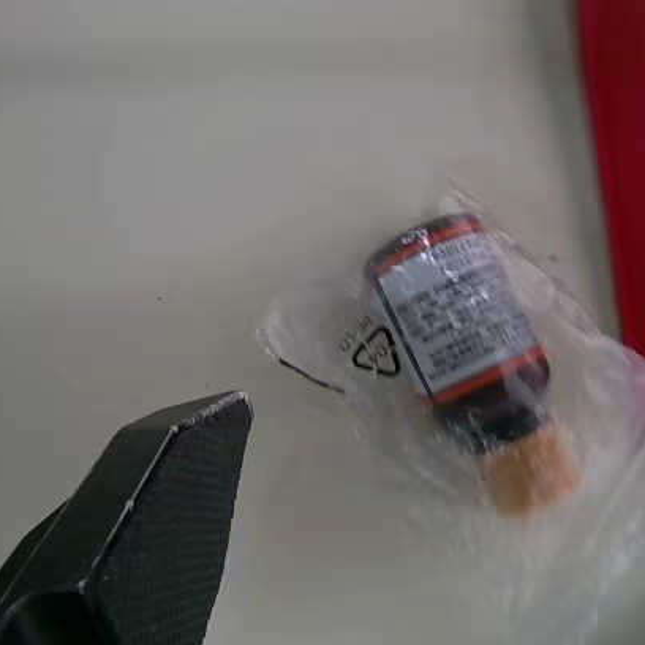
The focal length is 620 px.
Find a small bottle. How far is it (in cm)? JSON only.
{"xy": [475, 354], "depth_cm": 12.6}
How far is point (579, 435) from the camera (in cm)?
14.4
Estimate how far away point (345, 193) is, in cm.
14.6
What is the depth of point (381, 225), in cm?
14.7
